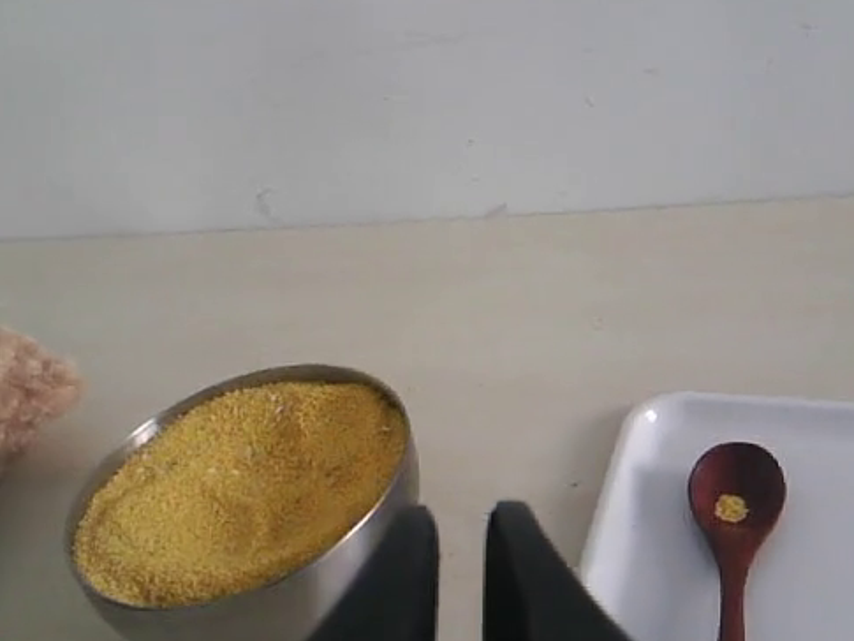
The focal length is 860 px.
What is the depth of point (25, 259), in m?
0.817
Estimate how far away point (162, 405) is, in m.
0.559
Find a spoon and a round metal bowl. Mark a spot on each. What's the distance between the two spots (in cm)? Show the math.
Spoon: pixel (736, 485), depth ≈ 39.9 cm
Round metal bowl: pixel (259, 624), depth ≈ 31.6 cm
Offset across the image ≈ 20.2 cm
Depth offset = 39.9 − 31.6 = 8.3 cm
Distance = √(offset across the image² + depth offset²) = √(20.2² + 8.3²) = 21.8 cm
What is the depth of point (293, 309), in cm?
64.3
